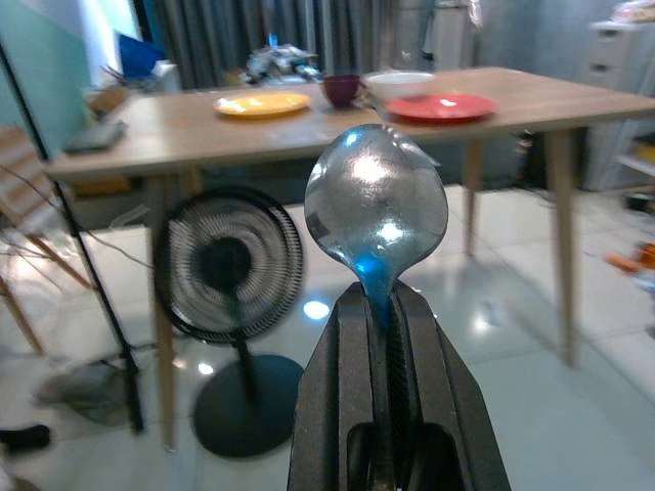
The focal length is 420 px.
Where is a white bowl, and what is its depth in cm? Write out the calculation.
Location: (390, 84)
Opposite edges: (365, 85), (431, 85)
Apparent size = 431 - 365 = 66 px
Real size ≈ 14.5 cm
Distance = focal length * real size / apparent size = 420 * 14.5 / 66 = 92.3 cm
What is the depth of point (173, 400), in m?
0.92
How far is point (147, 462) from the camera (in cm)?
92.5
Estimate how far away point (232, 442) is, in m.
0.93
